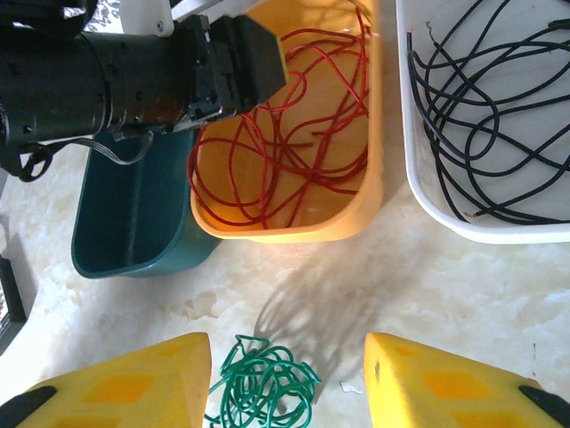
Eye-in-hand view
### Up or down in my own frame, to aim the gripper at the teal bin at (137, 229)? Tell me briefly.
Move the gripper down.

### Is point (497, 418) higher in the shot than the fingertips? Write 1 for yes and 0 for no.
0.

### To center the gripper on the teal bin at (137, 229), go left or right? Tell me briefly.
Left.

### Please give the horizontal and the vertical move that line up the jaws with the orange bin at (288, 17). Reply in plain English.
4 mm right and 102 mm up to line up with the orange bin at (288, 17).

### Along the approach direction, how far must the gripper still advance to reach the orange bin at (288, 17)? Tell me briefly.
Approx. 337 mm.

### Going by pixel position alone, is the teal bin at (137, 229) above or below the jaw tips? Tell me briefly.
The teal bin at (137, 229) appears above the jaw tips in the photo.

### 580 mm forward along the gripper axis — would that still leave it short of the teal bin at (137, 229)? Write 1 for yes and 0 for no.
0

